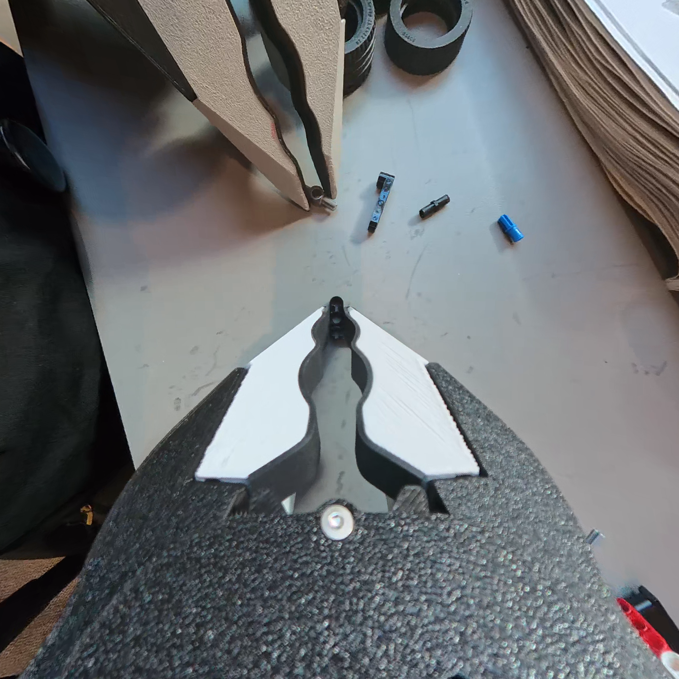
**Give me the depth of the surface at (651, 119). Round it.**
13 cm

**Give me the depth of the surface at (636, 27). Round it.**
12 cm

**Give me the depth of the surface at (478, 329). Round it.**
15 cm

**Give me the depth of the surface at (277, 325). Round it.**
16 cm

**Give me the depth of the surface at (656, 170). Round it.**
13 cm

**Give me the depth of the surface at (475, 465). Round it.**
7 cm

